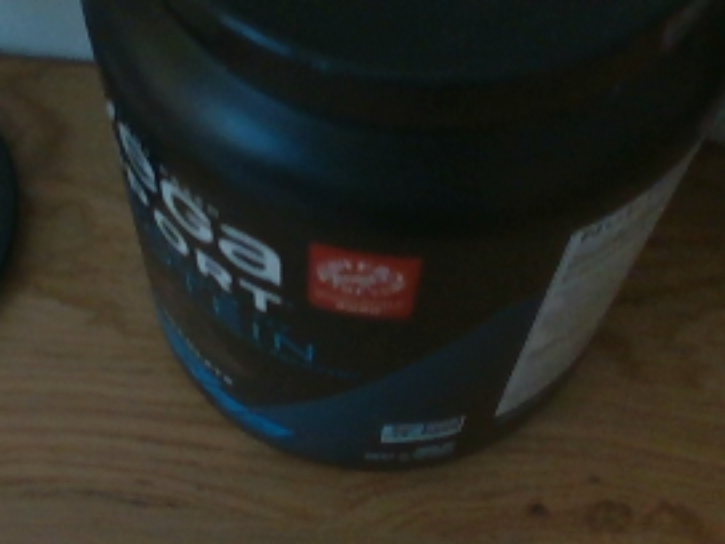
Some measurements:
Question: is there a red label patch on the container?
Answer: Yes, there's a red patch on its front.

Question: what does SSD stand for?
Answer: Solid-state drive

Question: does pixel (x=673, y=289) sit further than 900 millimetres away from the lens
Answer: nope

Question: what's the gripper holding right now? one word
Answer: Nothing

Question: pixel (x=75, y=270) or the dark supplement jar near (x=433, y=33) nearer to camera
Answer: The dark supplement jar near (x=433, y=33).

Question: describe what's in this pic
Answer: A dark tub of sport protein powder with blue accents stands on a wooden surface.

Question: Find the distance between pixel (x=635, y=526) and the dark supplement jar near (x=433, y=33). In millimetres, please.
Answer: approx 261 millimetres

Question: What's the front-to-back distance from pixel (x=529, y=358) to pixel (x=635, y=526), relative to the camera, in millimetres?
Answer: by 93 millimetres

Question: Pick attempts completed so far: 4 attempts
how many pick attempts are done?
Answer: 4 attempts

